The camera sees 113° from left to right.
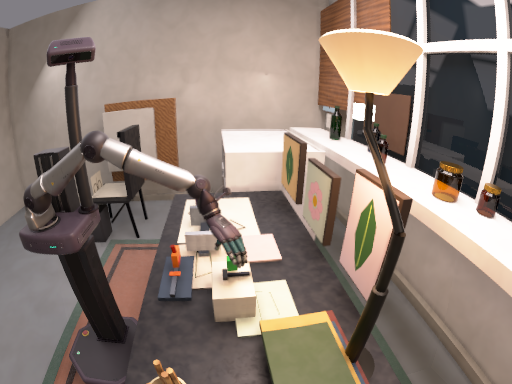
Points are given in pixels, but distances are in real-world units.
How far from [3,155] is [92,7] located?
2577 millimetres

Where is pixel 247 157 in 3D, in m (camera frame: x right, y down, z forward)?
(-0.060, -0.244, 1.826)

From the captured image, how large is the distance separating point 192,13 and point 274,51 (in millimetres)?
1220

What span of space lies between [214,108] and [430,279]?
10.218 ft

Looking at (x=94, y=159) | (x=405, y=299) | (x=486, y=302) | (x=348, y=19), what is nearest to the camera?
(x=94, y=159)

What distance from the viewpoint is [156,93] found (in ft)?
10.159

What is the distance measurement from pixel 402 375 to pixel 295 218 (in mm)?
1260

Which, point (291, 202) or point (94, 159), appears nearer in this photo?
point (94, 159)

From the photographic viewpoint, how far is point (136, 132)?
2.587 m

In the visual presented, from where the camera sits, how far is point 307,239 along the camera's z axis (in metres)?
1.320

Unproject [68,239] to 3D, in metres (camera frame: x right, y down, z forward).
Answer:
(-0.632, 0.160, 0.706)

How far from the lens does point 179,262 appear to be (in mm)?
1029

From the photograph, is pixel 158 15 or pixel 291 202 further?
pixel 158 15

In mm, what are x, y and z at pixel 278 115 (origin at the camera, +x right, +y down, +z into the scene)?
(311, -1057, 3469)

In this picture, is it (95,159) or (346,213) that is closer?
(95,159)

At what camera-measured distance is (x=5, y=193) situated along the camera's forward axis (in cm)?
268.2

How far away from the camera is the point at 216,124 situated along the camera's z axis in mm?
3389

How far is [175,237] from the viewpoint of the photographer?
4.278ft

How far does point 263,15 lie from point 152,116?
77.64 inches

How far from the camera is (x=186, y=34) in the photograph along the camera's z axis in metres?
2.862

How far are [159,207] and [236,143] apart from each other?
1.824 meters

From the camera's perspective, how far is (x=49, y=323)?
1.380 m

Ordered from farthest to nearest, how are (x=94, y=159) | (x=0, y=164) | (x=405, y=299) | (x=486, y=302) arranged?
1. (x=0, y=164)
2. (x=405, y=299)
3. (x=486, y=302)
4. (x=94, y=159)
